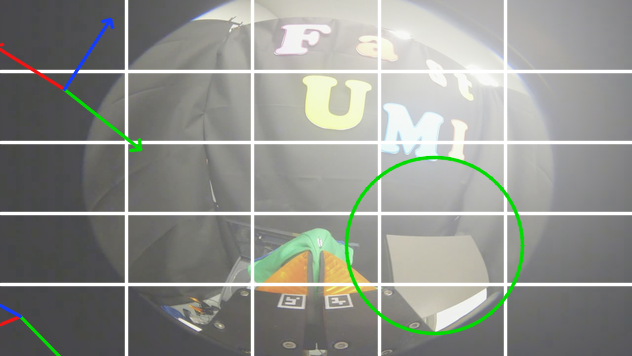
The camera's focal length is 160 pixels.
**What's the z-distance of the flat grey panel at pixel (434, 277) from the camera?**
I'd estimate 252 millimeters.

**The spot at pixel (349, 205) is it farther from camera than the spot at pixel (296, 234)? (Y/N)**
Y

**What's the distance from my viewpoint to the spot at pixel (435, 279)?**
I'd estimate 244 millimeters.

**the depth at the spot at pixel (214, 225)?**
Maybe 710 millimeters.

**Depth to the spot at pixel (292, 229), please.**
It's roughly 928 millimeters from the lens.

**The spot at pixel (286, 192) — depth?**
I'd say 836 millimeters.

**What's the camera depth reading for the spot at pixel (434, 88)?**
574 millimeters from the camera.

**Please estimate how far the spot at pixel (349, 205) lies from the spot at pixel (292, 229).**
They're about 375 millimeters apart.

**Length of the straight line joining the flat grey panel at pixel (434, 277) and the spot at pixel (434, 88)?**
Looks like 1016 millimeters.

